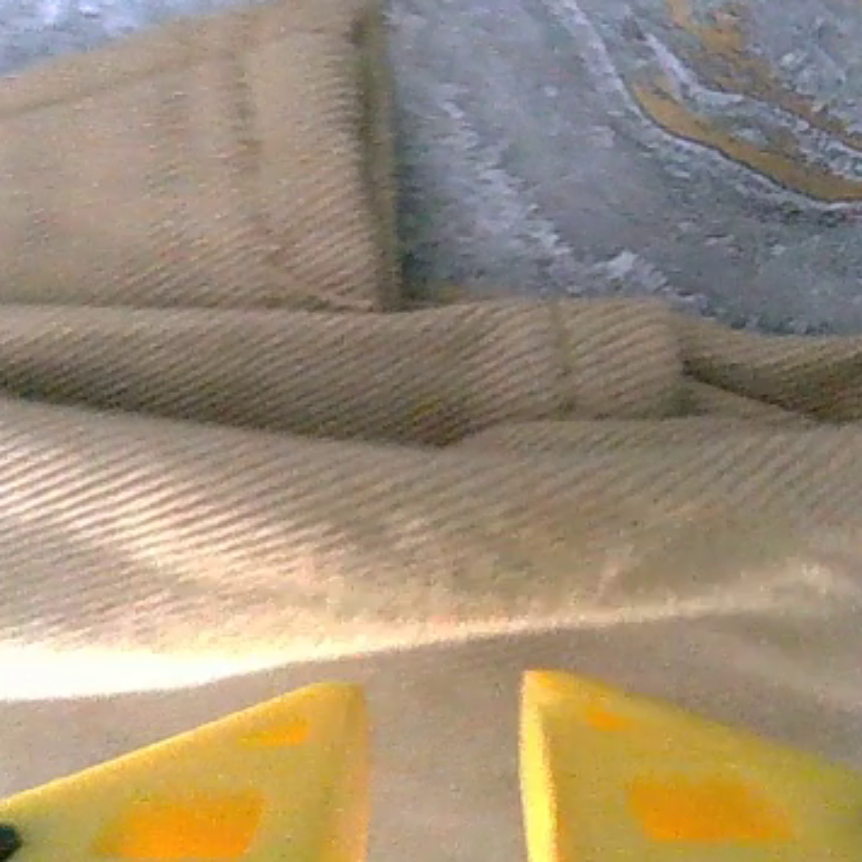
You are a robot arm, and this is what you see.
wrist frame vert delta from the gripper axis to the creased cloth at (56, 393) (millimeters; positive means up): 24
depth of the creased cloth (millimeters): 106
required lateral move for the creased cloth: left
